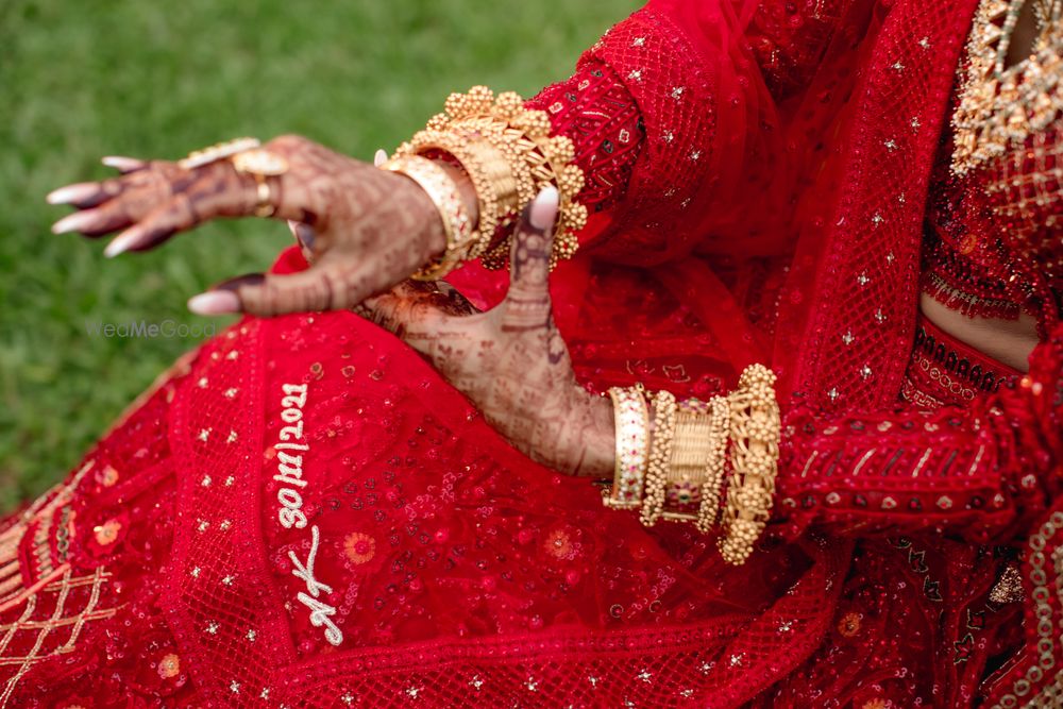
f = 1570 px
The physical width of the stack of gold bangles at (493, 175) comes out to 8.0 cm.
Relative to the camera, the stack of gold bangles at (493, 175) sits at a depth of 63.3 cm.
